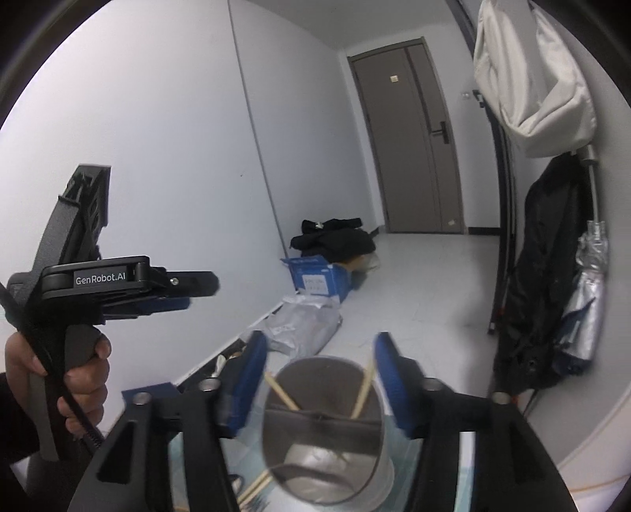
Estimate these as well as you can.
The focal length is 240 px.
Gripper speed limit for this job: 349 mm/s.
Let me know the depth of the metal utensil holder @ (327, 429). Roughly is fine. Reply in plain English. The camera is 18 cm from the metal utensil holder @ (327, 429).
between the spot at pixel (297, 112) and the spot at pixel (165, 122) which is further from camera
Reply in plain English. The spot at pixel (297, 112), by depth.
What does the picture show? A gripper is positioned around a metal cylinder with wooden sticks, while a hand holds another gripper device on the left, in a white room with a closed door at the back.
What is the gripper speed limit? 349 mm/s
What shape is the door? The door is a tall rectangle.
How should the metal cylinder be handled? Grip gently and keep it upright.
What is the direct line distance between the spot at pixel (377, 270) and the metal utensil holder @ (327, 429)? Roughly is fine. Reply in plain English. Somewhere around 163 cm.
